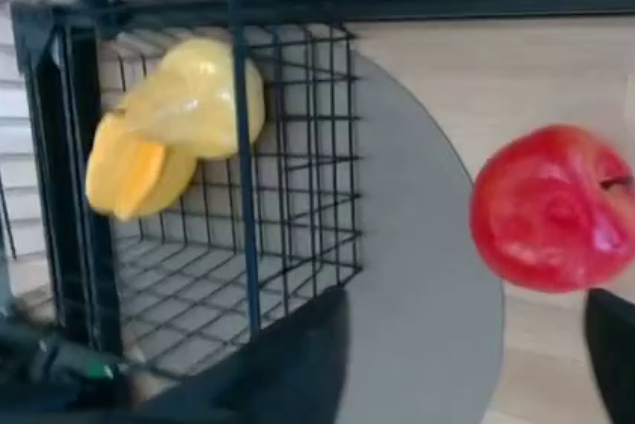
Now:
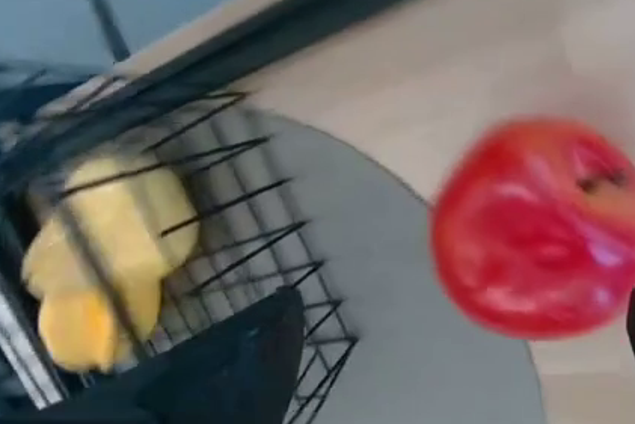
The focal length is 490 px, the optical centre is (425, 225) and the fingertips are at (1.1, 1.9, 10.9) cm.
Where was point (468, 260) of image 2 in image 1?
[500, 215]
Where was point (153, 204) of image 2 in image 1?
[245, 93]
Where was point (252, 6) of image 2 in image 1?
out of view
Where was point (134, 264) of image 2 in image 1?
[204, 139]
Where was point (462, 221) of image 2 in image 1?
[506, 184]
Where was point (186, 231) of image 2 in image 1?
[254, 128]
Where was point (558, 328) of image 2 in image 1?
[546, 282]
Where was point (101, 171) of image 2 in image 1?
[209, 49]
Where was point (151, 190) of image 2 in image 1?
[247, 82]
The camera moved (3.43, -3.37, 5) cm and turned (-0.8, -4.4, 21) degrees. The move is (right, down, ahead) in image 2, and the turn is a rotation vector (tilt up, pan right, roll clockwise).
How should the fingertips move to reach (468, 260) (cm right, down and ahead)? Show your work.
Match in image 1: (500, 215)
Lens distortion: small
Corrected for the turn = (500, 215) rotated by (0.8, 4.4, -21) degrees = (528, 175)
Shift in y = 175 - 260 = -85 px
Pixels from centre = 175 - 225 = -50 px
Depth = (focal length * move down - pixels from centre * move ahead) / shift = (490 * (-3.37) - (-50) * 5) / (-85) = (-1651.3 - (-250)) / (-85) = -1401.3 / (-85) = 16.5 cm
Right of the camera = (x - centre x) * depth / focal length = (468 - 425) * 16.5 / 490 = 1.4 cm
Down from the camera = (y - centre y) * depth / focal length = (260 - 225) * 16.5 / 490 = 1.2 cm
Offset = (right, down, depth) - fingertips = (1.4, 1.2, 16.5) - (1.1, 1.9, 10.9) = (0.3, -0.7, 5.6) cm
Between the fingers? no
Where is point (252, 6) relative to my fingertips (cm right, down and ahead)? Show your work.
Match in image 1: out of view, so can't triangulate
Depth by eye ≈ 23.1 cm
Right of the camera = (x - centre x) * depth / focal length = (252 - 425) * 23.1 / 490 = -8.2 cm
Down from the camera = (y - centre y) * depth / focal length = (6 - 225) * 23.1 / 490 = -10.3 cm
Offset = (right, down, depth) - fingertips = (-8.2, -10.3, 23.1) - (1.1, 1.9, 10.9) = (-9.3, -12.2, 12.2) cm
Between the fingers? no
